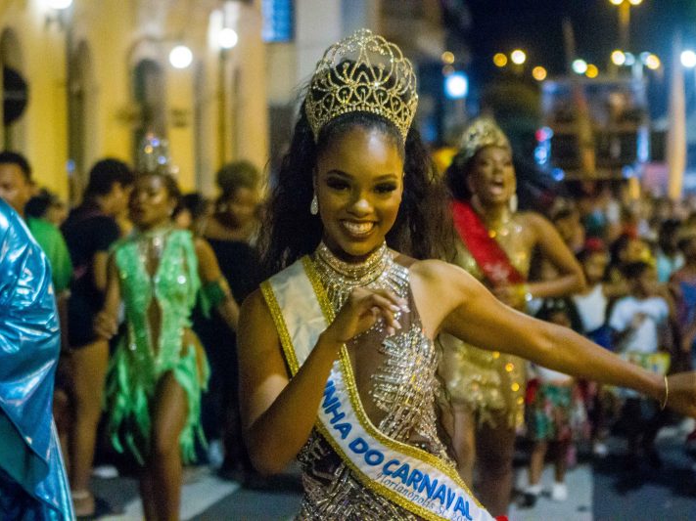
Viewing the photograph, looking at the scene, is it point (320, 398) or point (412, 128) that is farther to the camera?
point (412, 128)

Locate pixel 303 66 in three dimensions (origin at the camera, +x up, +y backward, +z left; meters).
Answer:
(5.16, -34.82, 1.17)

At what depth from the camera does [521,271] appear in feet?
22.3

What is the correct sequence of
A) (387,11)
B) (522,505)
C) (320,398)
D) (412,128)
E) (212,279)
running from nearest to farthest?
(320,398), (412,128), (212,279), (522,505), (387,11)

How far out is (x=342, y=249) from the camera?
310 centimetres

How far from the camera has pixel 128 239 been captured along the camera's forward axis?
6.90 meters

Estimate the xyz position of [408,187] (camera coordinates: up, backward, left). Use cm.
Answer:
(19, -340, -16)

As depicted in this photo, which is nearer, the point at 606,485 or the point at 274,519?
the point at 274,519

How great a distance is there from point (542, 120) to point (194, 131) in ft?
32.2

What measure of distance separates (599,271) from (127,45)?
445 inches

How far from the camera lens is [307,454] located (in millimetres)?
3015

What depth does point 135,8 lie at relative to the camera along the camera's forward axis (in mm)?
20467

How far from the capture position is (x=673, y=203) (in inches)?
983

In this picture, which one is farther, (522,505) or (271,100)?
(271,100)

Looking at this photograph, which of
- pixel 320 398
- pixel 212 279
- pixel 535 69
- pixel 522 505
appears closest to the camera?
pixel 320 398

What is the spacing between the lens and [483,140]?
673 centimetres

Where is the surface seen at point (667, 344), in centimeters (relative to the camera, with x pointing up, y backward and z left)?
(-66, -1028, -251)

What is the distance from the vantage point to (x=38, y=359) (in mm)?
3832

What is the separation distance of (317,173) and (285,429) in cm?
64

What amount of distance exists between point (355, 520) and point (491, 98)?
171ft

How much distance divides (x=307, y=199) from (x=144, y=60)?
1854cm

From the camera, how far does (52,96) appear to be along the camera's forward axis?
1686 centimetres

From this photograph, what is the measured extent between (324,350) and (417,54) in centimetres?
4182
